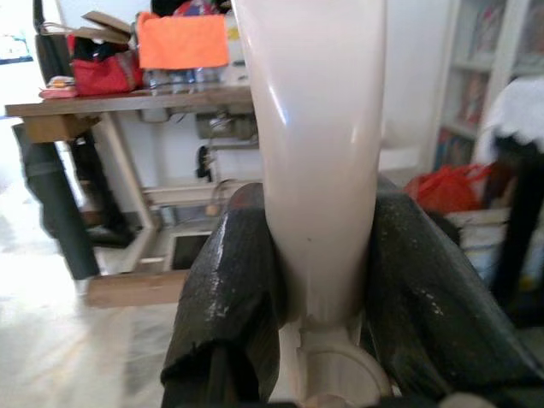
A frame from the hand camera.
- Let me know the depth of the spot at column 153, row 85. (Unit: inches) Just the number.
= 43.1
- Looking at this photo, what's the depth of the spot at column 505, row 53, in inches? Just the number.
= 45.7
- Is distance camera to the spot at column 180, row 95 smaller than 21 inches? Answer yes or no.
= no
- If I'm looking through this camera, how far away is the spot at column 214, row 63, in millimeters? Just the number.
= 1046
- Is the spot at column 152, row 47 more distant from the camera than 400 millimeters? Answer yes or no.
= yes
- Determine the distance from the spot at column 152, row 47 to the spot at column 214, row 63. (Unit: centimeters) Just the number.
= 18.1
